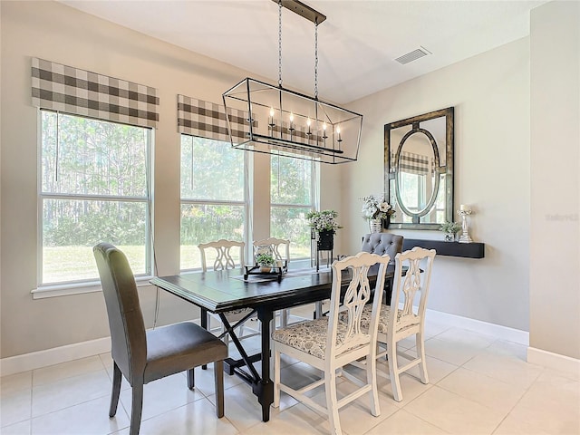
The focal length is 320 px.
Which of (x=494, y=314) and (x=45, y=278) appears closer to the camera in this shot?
(x=45, y=278)

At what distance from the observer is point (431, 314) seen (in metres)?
4.05

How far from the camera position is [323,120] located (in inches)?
195

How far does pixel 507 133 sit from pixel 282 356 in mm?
3284

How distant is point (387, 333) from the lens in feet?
7.53

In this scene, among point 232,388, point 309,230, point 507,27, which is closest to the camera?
point 232,388

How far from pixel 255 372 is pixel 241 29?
10.0 ft

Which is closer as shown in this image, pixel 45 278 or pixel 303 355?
pixel 303 355

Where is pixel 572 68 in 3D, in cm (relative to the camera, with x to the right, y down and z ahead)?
(235, -124, 263)

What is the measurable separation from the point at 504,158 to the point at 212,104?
330 cm

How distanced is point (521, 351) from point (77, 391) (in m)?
3.90

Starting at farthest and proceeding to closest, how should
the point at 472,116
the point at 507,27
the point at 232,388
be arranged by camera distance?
the point at 472,116 > the point at 507,27 > the point at 232,388

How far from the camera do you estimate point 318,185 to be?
16.2 ft

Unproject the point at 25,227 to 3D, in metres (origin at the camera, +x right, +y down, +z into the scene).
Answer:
(-2.20, 0.08, 2.64)

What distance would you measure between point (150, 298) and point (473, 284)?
360 cm

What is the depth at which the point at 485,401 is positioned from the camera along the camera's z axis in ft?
7.32

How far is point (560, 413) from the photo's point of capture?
210 centimetres

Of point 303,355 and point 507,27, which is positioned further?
point 507,27

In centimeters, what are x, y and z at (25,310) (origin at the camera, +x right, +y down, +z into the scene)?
(-221, 78, 265)

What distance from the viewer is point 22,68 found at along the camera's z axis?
2.62 meters

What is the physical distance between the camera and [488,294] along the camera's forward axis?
3.55 metres

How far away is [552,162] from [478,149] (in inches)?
38.0

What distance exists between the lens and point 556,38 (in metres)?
2.72
